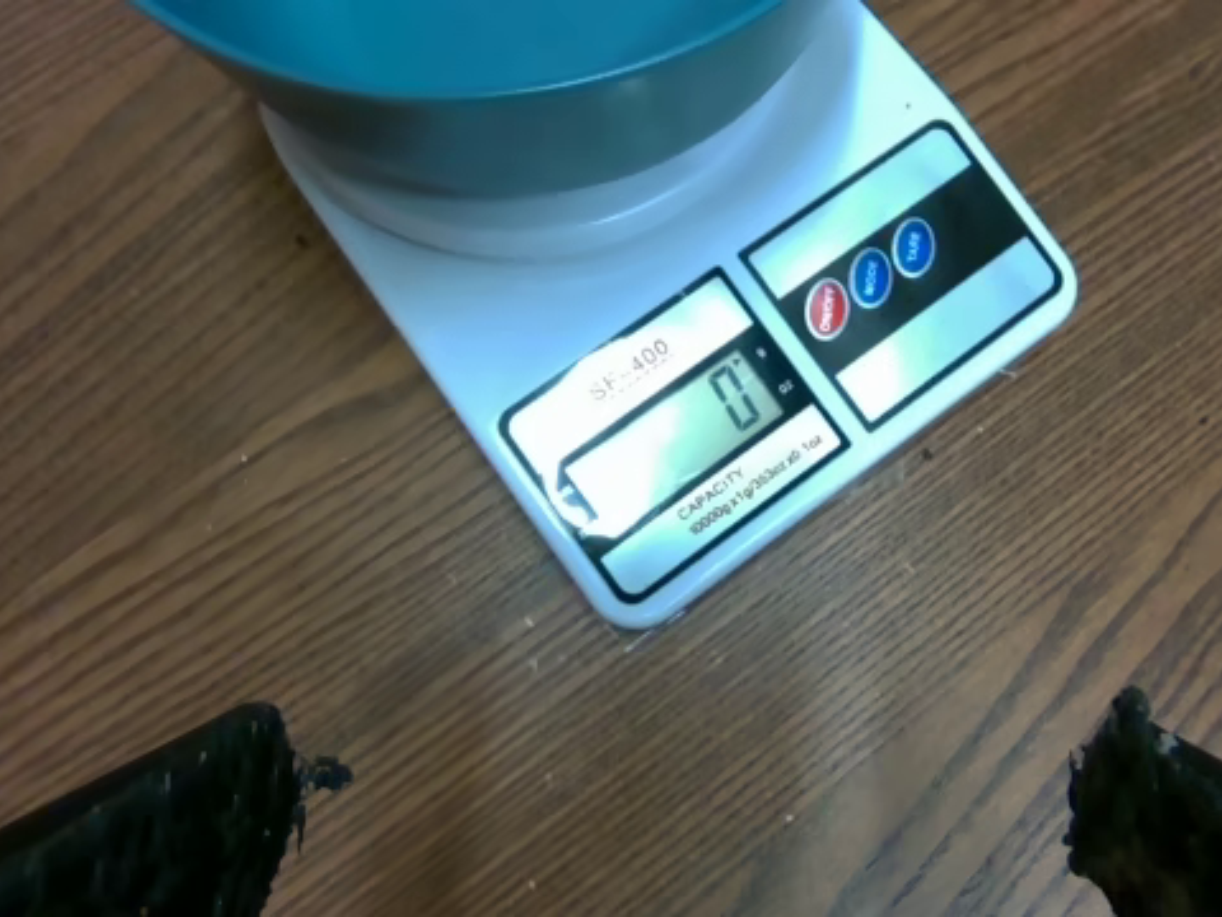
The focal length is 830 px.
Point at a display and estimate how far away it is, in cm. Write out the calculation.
Pixel: (719, 408)
Edge pixels: (586, 504), (760, 379)
Size in the image = √((760 − 586)² + (504 − 379)²) = 214 px
True size ≈ 5.2 cm
Depth = focal length × true size ÷ size in the image = 830 × 5.2 ÷ 214 = 20.2 cm
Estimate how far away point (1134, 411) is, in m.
0.224
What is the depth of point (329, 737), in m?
0.202
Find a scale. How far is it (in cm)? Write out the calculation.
Pixel: (696, 329)
Edge pixels: (439, 386), (907, 52)
Size in the image = √((907 − 439)² + (386 − 52)²) = 575 px
True size ≈ 15.1 cm
Depth = focal length × true size ÷ size in the image = 830 × 15.1 ÷ 575 = 21.8 cm
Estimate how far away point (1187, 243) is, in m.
0.235
